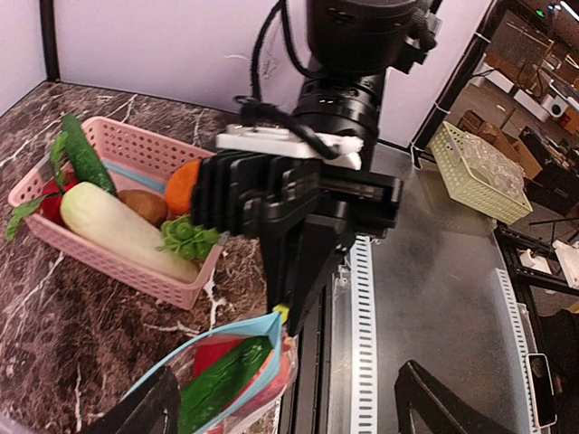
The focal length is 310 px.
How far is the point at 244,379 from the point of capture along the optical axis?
0.545 ft

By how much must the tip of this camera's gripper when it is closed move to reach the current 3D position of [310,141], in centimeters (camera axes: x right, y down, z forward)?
(0.8, -8.1, 1.4)

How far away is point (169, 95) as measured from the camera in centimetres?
71.2

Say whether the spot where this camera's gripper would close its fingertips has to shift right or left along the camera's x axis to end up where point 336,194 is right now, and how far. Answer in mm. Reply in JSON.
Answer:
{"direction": "right", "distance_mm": 28}

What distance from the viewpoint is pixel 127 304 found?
34.5 centimetres

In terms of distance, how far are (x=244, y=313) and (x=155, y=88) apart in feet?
2.010

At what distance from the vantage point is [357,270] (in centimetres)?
47.0

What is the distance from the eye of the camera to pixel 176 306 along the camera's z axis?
36.3 centimetres

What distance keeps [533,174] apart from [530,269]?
2738 millimetres

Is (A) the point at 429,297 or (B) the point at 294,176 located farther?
(A) the point at 429,297

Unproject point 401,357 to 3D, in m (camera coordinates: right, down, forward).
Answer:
(0.170, 0.198, 0.388)

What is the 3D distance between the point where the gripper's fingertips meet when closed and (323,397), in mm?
295

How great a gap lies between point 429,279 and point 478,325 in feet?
0.428

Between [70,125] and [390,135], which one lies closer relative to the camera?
[70,125]

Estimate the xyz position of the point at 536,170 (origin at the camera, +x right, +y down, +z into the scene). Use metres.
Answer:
(2.576, -0.482, 2.370)

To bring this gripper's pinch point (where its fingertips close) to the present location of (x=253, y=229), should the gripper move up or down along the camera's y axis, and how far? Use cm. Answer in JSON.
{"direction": "up", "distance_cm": 5.1}

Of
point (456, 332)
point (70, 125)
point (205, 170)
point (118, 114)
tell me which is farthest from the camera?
point (118, 114)

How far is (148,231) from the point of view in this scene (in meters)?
0.334

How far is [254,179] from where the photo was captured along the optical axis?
0.094 meters

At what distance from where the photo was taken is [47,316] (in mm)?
297

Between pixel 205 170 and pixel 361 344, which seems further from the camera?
pixel 361 344

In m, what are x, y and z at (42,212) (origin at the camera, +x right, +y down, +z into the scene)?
(-0.297, -0.008, 0.306)

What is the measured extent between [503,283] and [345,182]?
23.80 inches

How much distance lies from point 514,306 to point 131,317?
0.695 meters

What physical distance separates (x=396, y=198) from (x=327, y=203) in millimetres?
36

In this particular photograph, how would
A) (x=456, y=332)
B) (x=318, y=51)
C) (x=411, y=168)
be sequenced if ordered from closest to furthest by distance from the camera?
(x=318, y=51)
(x=456, y=332)
(x=411, y=168)

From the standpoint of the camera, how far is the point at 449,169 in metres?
0.654
